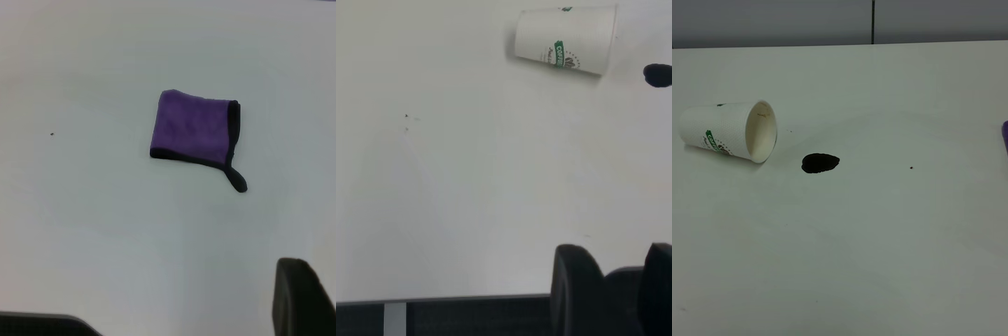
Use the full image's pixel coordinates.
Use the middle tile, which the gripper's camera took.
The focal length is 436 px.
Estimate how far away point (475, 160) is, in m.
0.529
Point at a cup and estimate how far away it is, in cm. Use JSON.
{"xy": [565, 39], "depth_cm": 54.4}
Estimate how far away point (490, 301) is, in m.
0.466
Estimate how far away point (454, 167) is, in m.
0.525
